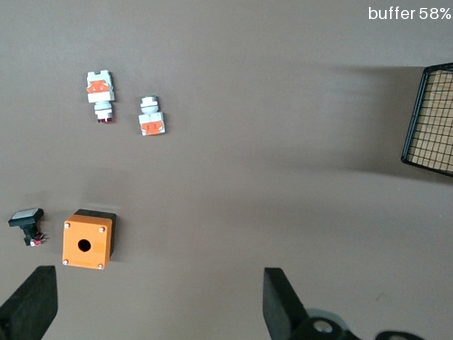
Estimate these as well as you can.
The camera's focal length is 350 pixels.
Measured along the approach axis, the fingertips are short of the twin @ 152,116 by 41.5 cm.
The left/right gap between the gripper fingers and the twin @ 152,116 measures 3.8 cm left.
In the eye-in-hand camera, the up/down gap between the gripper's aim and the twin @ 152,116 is 8.8 cm up.
